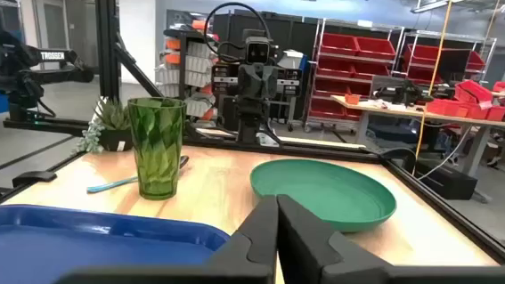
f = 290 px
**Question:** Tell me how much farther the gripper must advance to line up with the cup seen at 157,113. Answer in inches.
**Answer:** Approximately 12.7 inches

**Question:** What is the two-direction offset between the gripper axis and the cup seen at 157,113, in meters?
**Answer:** Left by 0.142 meters and down by 0.034 meters

